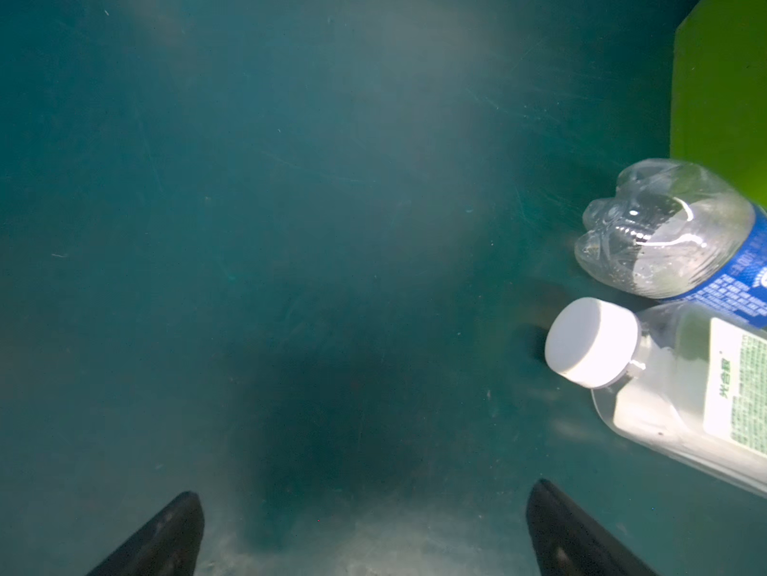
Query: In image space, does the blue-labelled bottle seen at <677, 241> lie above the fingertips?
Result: yes
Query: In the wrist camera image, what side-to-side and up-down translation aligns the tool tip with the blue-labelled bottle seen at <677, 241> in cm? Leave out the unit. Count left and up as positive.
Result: [-15.2, 4.8]
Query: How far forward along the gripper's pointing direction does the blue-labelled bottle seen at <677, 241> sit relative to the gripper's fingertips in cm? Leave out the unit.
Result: 8.6
